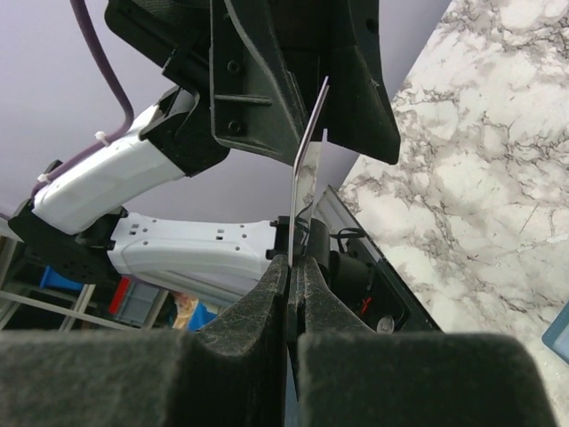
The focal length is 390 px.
Determine whether the spot at pixel x=180, y=237 is located at a distance greater than 71 centimetres from the camera.
=> no
What's the camera depth reading for the spot at pixel x=61, y=28 (cm)?
=> 58.7 centimetres
What's the z-distance of the spot at pixel x=545, y=76 from the camera (cm)?
=> 38.2 centimetres
What is the distance between the camera and the spot at pixel x=276, y=276 (cm)?
=> 11.8 centimetres
Determine the distance from the spot at pixel x=340, y=51 to the spot at pixel x=358, y=147. Answer in cm.
=> 5.2 centimetres
please estimate depth for the spot at pixel x=80, y=140
Answer in cm.
=> 66.3 centimetres
Judge whether the spot at pixel x=358, y=147 lies more than 30 centimetres away from the camera.
=> no
If I drew a straight line from the spot at pixel x=80, y=140 to the spot at pixel x=180, y=237, how long would it be (cm)?
=> 33.0 centimetres
